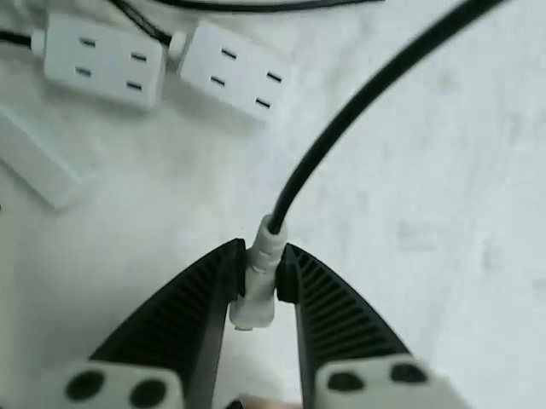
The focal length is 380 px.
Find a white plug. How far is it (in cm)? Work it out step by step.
Pixel: (240, 72)
Endpoints: (187, 47), (282, 94)
Size in pixels = √((282 − 187)² + (94 − 47)²) = 106 px
Real size ≈ 4.5 cm
Depth = focal length × real size ÷ size in pixels = 380 × 4.5 ÷ 106 = 16.1 cm
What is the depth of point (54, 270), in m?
0.21
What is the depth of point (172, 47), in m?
0.17
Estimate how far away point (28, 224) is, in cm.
20.9
